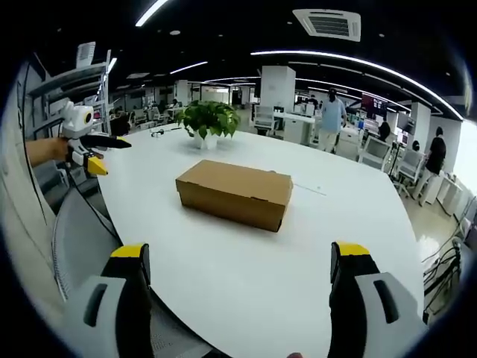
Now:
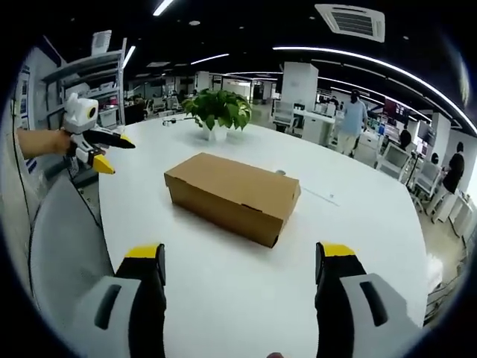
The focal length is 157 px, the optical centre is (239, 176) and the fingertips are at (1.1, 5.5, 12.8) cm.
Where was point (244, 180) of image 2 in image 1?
[247, 179]
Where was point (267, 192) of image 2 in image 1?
[268, 187]
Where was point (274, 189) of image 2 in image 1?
[273, 184]
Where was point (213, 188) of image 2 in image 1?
[223, 187]
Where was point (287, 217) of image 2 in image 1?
[286, 204]
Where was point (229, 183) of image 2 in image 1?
[235, 182]
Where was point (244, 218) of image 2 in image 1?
[250, 209]
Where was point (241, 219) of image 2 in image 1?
[248, 211]
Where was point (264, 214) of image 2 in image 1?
[270, 203]
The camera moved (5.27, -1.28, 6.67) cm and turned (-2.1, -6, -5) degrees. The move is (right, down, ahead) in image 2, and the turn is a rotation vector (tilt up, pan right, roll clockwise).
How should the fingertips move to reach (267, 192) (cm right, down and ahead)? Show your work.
Match in image 1: (268, 187)
Lens distortion: small
With the camera's turn undone = (268, 187) rotated by (2.1, 6, 5) degrees = (284, 185)
Shift in x = 284 - 267 = 17 px
Pixels from centre = 284 - 239 = 45 px
Depth = (focal length * move right - pixels from centre * move ahead) / shift = (157 * 5.27 - 45 * 6.67) / 17 = (827.39 - 300.15) / 17 = 527.24 / 17 = 31.0 cm
Right of the camera: about 5.7 cm
Down from the camera: about 3.3 cm
From the fingertips = (right, down, depth) - fingertips = (5.7, 3.3, 31.0) - (1.1, 5.5, 12.8) = (4.6, -2.2, 18.2) cm
Between the fingers? no
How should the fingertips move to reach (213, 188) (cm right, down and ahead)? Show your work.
Match in image 1: (223, 187)
Lens distortion: small
With the camera's turn undone = (223, 187) rotated by (2.1, 6, 5) degrees = (239, 180)
Shift in x = 239 - 213 = 26 px
Pixels from centre = 239 - 239 = 0 px
Depth = (focal length * move right - pixels from centre * move ahead) / shift = (157 * 5.27 - 0 * 6.67) / 26 = (827.39 - 0) / 26 = 827.39 / 26 = 31.8 cm
Right of the camera = (x - centre x) * depth / focal length = (213 - 239) * 31.8 / 157 = -5.3 cm
Down from the camera = (y - centre y) * depth / focal length = (188 - 176) * 31.8 / 157 = 2.4 cm
From the fingertips = (right, down, depth) - fingertips = (-5.3, 2.4, 31.8) - (1.1, 5.5, 12.8) = (-6.4, -3.1, 19.0) cm
Between the fingers? no
